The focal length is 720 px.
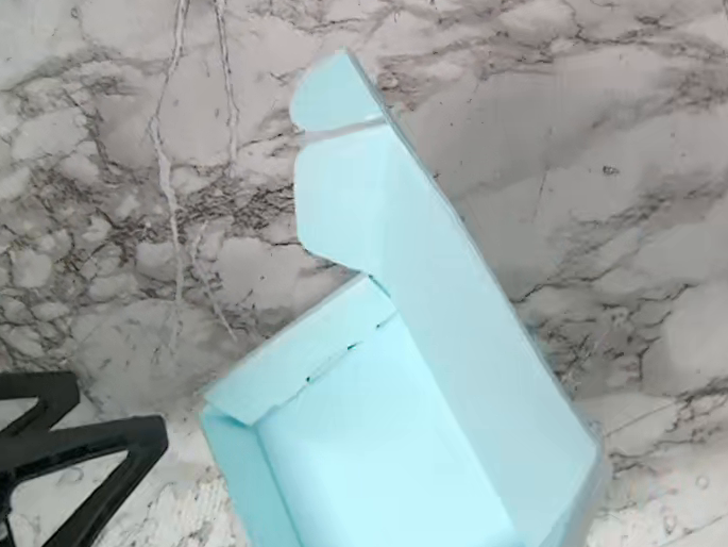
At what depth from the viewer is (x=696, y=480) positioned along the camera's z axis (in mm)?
301

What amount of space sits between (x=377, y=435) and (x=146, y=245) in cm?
19.8

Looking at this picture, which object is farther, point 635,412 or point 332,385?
point 332,385

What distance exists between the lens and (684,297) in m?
0.326

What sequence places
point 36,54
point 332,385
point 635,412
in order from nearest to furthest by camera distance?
point 635,412 < point 332,385 < point 36,54

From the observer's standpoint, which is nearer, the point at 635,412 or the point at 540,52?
the point at 635,412

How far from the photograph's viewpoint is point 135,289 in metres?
0.474

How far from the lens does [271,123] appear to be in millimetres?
472

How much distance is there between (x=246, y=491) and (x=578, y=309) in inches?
6.99

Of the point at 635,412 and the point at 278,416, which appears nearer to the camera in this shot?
the point at 635,412

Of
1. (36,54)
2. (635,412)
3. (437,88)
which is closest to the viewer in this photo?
(635,412)

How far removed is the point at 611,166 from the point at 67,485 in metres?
0.339

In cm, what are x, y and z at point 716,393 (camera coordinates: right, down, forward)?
(16.3, 5.3, 30.7)

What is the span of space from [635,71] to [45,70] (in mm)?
422

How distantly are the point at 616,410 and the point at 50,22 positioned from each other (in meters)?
0.494

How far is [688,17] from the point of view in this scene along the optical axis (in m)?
0.369

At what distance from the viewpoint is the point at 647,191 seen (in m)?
0.350

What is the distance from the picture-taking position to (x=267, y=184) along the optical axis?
18.05 inches

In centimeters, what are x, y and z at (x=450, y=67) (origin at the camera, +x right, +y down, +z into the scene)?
(5.4, -11.8, 42.8)

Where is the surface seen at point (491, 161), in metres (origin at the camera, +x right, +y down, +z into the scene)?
(0.073, -0.060, 0.396)

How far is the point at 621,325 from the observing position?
33.6 cm

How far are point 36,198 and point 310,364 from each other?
0.251 m

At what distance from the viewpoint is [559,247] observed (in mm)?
363
